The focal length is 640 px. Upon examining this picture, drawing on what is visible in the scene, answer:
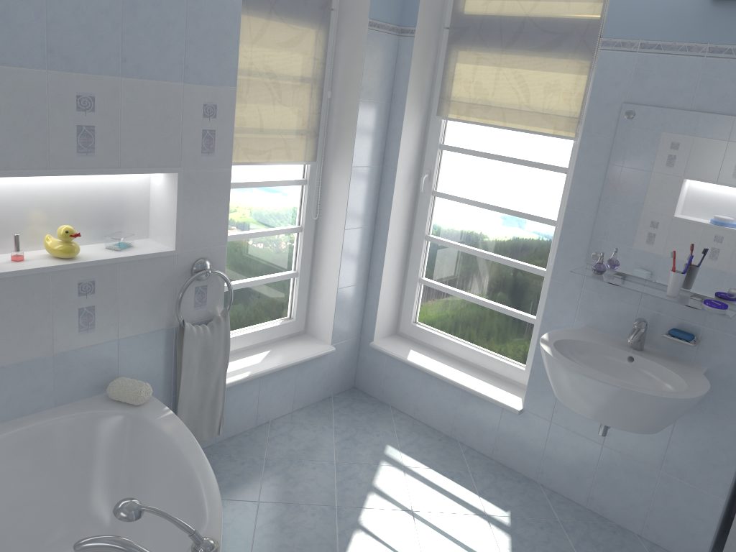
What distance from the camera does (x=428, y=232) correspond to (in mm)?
3587

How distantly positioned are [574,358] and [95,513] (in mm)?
1974

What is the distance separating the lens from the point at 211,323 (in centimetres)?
280

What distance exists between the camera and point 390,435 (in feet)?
11.0

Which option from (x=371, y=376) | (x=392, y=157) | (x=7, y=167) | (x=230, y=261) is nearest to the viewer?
(x=7, y=167)

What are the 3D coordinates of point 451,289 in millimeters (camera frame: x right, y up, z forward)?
(464, -74, 3533)

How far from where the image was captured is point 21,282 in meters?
2.17

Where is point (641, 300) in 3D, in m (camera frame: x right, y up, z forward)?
(1.14, -0.10, 2.67)

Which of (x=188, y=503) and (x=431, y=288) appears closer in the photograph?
(x=188, y=503)

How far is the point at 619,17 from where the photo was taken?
8.42 ft

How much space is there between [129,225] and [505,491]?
208cm

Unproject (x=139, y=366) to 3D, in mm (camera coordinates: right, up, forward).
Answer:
(-944, -373, 2635)

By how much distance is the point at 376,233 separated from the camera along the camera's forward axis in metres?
3.56

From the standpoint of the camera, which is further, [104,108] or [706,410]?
[706,410]

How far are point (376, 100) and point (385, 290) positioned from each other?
3.43 ft

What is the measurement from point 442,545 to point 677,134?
188 centimetres

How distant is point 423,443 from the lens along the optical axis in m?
3.33

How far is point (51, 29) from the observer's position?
2023 millimetres

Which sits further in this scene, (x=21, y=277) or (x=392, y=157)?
(x=392, y=157)

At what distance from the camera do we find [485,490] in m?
3.00

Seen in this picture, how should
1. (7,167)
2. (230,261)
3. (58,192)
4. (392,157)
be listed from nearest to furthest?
(7,167), (58,192), (230,261), (392,157)

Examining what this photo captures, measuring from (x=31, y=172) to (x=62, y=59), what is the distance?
15.1 inches

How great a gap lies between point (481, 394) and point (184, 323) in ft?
4.93
